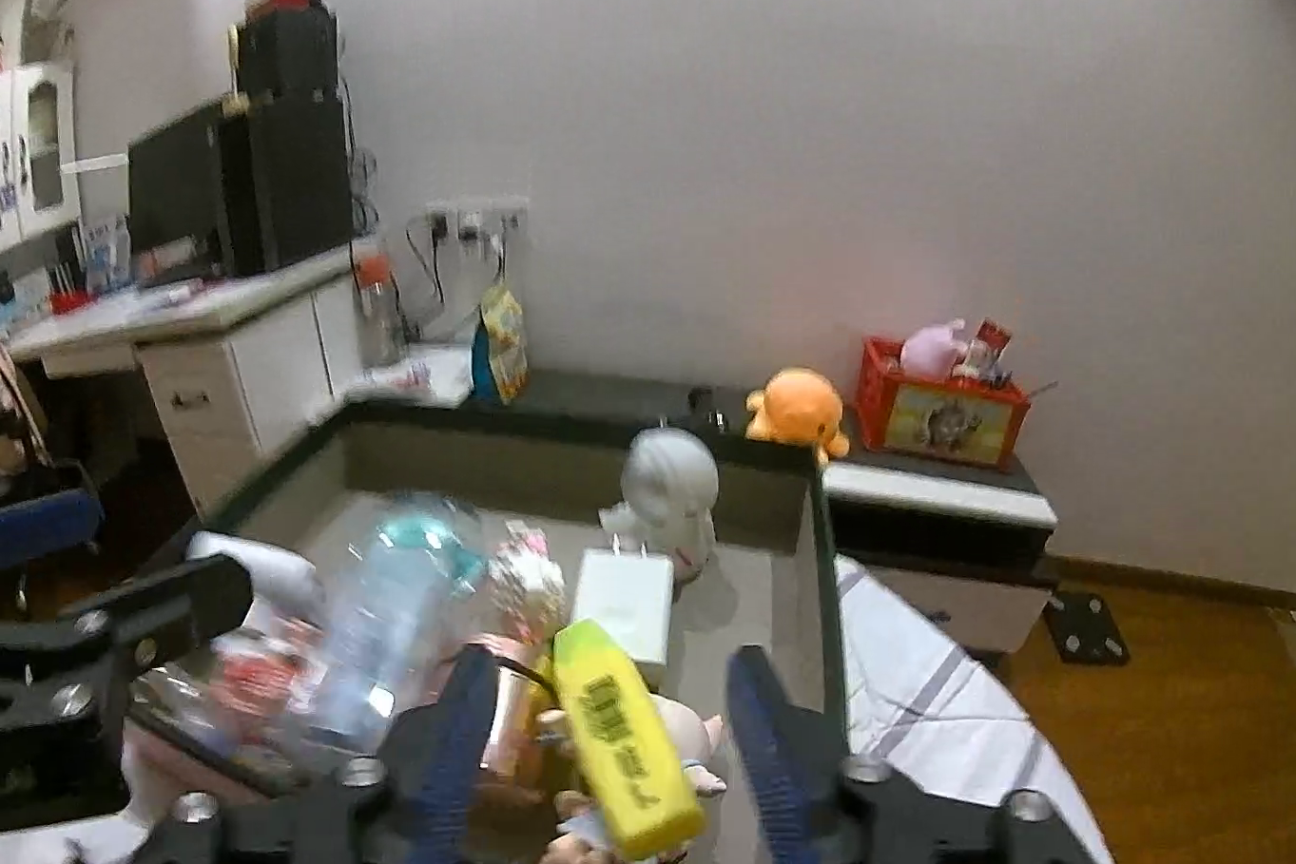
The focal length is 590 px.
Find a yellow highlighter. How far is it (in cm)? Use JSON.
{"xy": [628, 757], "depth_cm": 14.2}
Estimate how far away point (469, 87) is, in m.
0.967
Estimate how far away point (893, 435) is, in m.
0.999
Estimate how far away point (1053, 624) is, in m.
1.129
